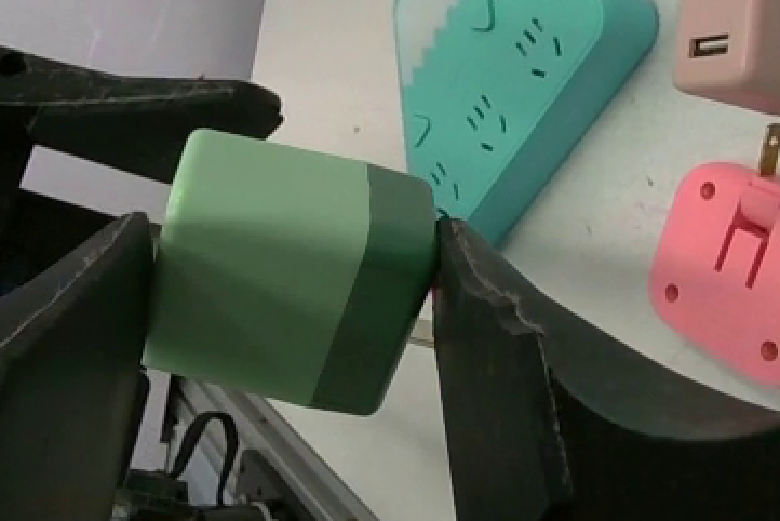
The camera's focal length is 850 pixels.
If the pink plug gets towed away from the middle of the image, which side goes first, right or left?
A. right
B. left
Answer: A
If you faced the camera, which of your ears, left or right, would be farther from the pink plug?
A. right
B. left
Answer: A
